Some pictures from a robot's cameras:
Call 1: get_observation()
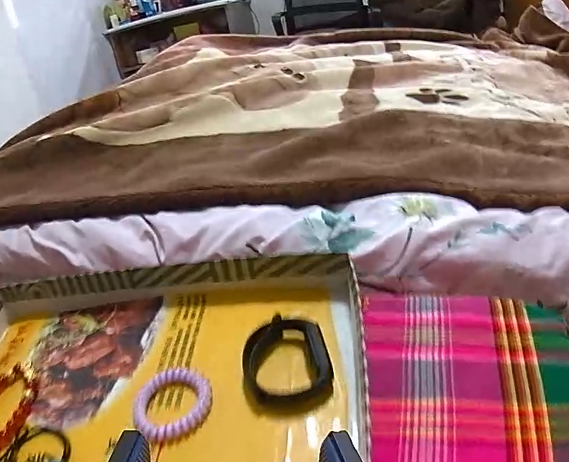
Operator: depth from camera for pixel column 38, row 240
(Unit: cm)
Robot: 58.5
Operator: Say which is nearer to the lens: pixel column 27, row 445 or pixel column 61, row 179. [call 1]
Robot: pixel column 27, row 445
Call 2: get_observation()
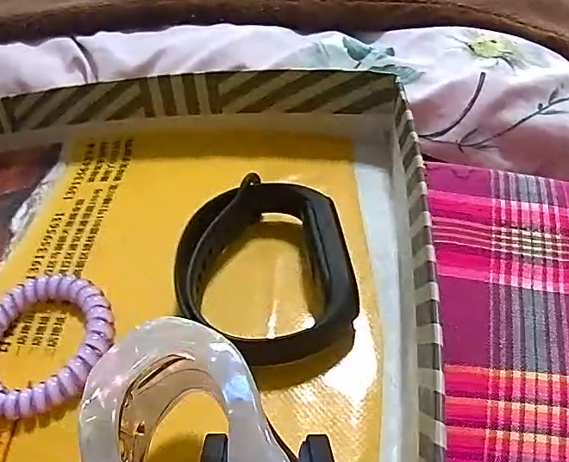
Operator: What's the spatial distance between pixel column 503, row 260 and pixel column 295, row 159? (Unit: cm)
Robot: 9.2
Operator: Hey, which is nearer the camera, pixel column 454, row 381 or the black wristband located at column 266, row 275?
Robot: pixel column 454, row 381
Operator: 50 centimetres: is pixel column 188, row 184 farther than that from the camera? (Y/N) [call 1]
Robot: Y.
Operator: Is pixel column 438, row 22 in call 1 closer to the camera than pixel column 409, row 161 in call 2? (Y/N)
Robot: N.
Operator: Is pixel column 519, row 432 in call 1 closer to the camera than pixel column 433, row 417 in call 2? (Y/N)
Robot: N.
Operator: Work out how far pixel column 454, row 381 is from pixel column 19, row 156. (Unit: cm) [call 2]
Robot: 21.9
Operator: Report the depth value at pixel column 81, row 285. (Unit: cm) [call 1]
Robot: 35.4
